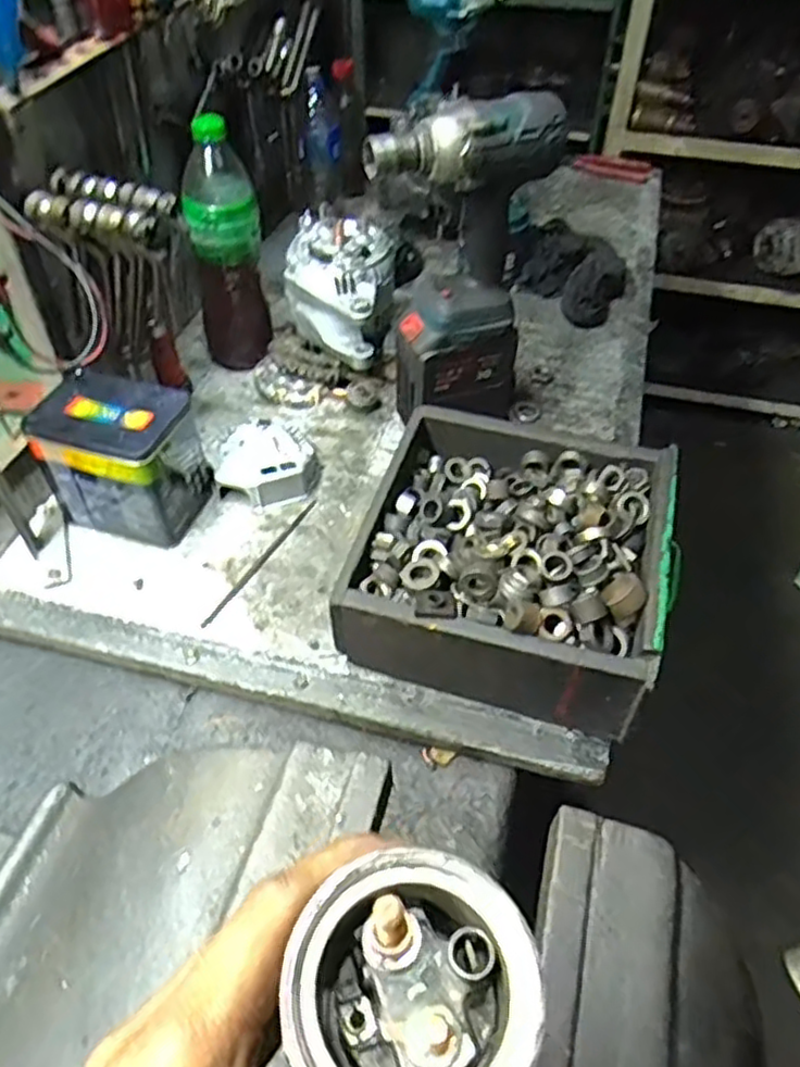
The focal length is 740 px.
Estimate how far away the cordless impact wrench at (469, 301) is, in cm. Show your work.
Edges: (464, 98), (477, 415)
Real size across the view ~ 30.5 cm
Apparent size = sqrt((477 - 464)**2 + (415 - 98)**2) = 317 px
Depth = focal length * real size / apparent size = 740 * 30.5 / 317 = 71.2 cm
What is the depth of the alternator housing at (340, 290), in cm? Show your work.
Edges: (351, 216), (351, 369)
Real size across the view ~ 17.8 cm
Apparent size = 369 - 216 = 153 px
Depth = focal length * real size / apparent size = 740 * 17.8 / 153 = 86.1 cm
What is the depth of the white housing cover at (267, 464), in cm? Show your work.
Edges: (214, 471), (321, 470)
Real size across the view ~ 11.1 cm
Apparent size = sqrt((321 - 214)**2 + (471 - 470)**2) = 107 px
Depth = focal length * real size / apparent size = 740 * 11.1 / 107 = 76.8 cm
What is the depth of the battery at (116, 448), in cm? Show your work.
Edges: (31, 452), (204, 452)
Real size across the view ~ 16.3 cm
Apparent size = 204 - 31 = 173 px
Depth = focal length * real size / apparent size = 740 * 16.3 / 173 = 69.7 cm
